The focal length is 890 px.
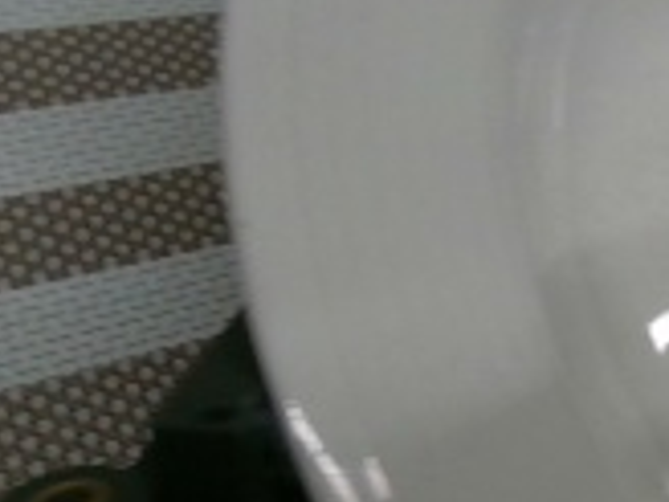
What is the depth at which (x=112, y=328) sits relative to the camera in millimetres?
107

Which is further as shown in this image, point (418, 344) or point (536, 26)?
point (536, 26)

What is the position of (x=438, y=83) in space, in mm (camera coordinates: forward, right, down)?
(97, 12, -18)

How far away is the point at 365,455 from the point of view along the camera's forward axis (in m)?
0.070

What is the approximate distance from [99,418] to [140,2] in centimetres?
5.8

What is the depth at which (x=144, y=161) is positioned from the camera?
0.386 ft

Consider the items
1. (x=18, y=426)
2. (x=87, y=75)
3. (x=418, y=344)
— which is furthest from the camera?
(x=87, y=75)

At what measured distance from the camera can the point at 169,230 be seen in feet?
0.374

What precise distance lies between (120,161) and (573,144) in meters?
0.058

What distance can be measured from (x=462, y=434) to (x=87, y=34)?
0.253 ft

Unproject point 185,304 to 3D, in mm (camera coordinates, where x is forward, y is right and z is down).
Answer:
(110, -17, 7)

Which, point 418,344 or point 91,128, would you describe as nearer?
point 418,344

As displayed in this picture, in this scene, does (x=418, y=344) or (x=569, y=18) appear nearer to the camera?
(x=418, y=344)

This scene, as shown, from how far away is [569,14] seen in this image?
0.122 m

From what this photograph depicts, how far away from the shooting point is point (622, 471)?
0.247ft

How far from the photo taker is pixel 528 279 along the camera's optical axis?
92mm

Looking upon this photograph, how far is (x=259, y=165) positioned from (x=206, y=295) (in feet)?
0.117

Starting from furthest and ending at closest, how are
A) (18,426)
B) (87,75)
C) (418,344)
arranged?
(87,75), (18,426), (418,344)

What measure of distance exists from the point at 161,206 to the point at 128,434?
0.095 ft

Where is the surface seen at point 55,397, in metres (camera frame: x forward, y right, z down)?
(0.102, -0.029, 0.016)

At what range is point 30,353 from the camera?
0.104 metres

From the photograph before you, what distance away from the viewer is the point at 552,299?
0.304ft
